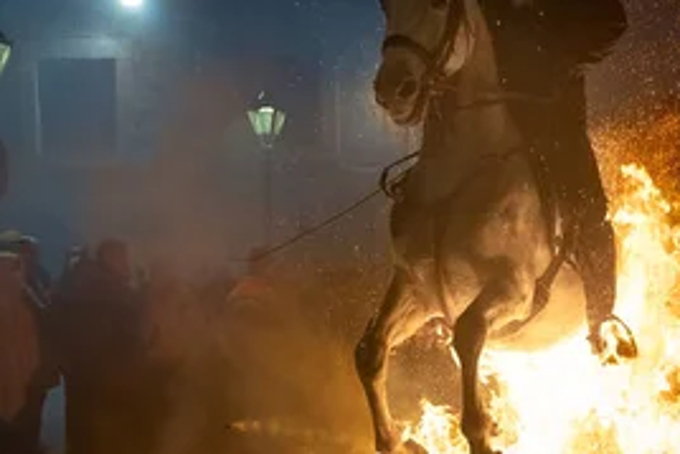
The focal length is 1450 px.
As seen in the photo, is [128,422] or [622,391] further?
[128,422]

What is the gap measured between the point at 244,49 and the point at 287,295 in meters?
20.7

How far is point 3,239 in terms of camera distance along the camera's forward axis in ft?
53.6

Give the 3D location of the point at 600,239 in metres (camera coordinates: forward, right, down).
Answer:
(8.45, 1.53, 0.07)

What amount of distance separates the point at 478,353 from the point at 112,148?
2779cm

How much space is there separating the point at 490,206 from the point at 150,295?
7521 millimetres

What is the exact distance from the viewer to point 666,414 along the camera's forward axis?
9.14 m

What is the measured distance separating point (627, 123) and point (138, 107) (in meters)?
21.4

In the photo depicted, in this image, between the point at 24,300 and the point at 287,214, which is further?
the point at 287,214

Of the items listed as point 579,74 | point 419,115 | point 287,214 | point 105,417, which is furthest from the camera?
point 287,214

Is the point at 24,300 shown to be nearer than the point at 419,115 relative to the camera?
No

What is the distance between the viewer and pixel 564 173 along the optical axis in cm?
830

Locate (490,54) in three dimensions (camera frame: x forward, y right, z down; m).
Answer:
(7.96, 0.83, -0.95)

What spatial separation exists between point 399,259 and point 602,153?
521 cm

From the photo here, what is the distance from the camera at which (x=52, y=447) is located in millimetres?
16968

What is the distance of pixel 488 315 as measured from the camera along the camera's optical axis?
782 centimetres

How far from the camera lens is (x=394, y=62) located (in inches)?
279

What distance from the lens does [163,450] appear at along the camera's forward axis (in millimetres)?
13862

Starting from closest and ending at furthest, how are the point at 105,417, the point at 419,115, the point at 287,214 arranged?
the point at 419,115 < the point at 105,417 < the point at 287,214

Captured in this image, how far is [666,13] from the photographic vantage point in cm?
1613

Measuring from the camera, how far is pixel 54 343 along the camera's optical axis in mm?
14768

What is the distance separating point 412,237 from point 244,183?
25603mm

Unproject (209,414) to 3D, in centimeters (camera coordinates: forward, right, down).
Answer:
(1414, -126, 182)
